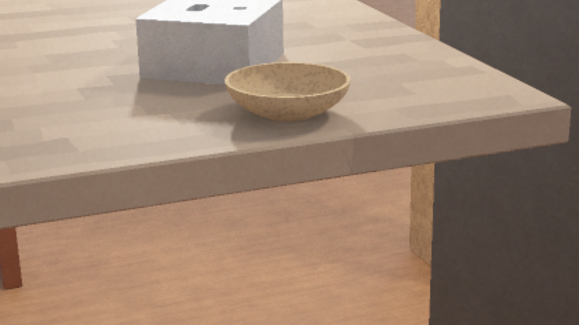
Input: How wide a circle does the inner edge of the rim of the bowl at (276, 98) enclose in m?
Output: ~0.084 metres.
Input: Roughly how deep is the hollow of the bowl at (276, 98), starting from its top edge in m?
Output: ~0.019 metres.
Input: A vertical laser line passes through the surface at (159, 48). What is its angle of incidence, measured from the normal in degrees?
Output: ~90°.
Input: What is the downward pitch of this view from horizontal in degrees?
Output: ~20°.
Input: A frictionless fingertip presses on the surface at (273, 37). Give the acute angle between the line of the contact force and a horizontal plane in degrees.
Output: ~0°.
